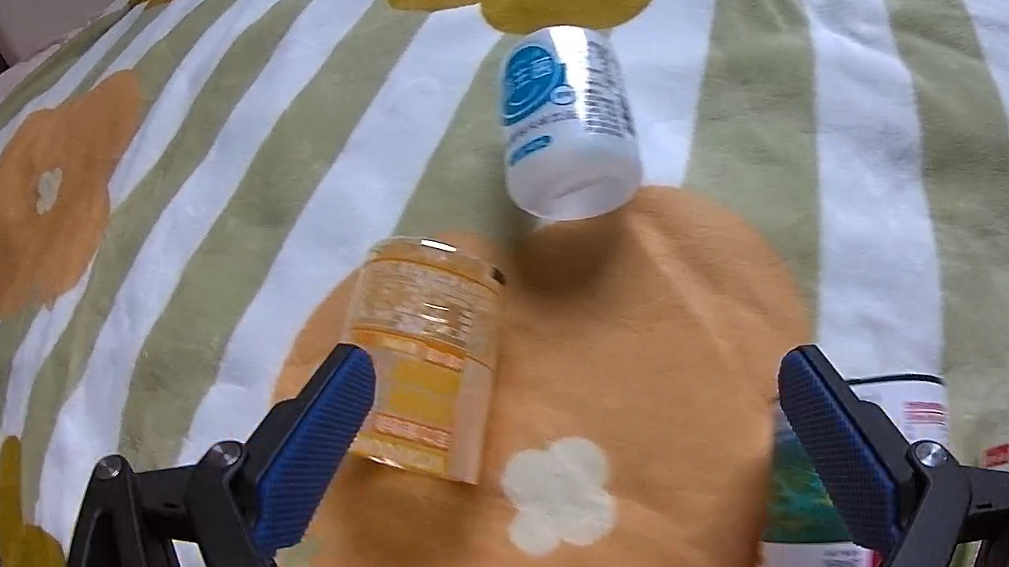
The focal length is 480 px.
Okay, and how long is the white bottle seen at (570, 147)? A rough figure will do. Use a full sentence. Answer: The estimate for the length of the white bottle seen at (570, 147) is 92 millimetres.
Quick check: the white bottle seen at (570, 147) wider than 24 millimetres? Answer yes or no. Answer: yes
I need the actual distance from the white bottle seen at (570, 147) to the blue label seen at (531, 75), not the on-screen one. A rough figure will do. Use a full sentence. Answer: The distance from the white bottle seen at (570, 147) to the blue label seen at (531, 75) is 43 millimetres.
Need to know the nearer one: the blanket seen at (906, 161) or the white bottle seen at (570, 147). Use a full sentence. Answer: For the blanket seen at (906, 161) versus the white bottle seen at (570, 147), closer to the camera is the white bottle.
